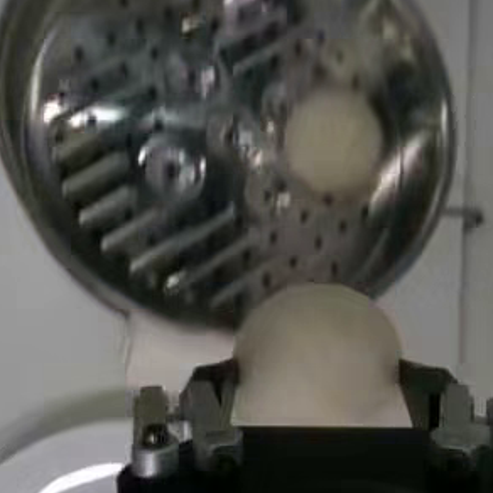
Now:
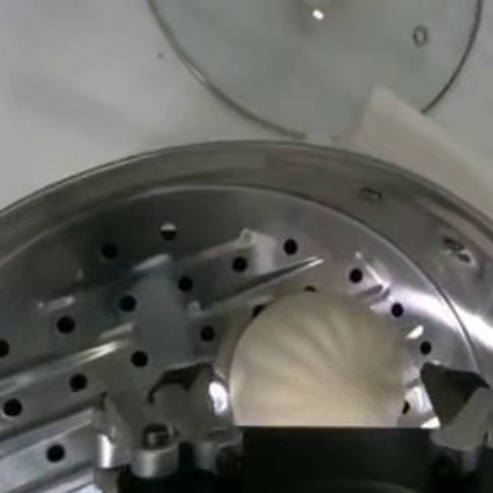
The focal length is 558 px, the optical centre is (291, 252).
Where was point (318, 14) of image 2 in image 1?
out of view
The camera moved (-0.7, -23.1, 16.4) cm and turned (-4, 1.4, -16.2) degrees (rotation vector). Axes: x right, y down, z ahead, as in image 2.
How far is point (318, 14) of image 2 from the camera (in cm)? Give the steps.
Same point in image 1: out of view, so can't triangulate
Depth ≈ 41.9 cm
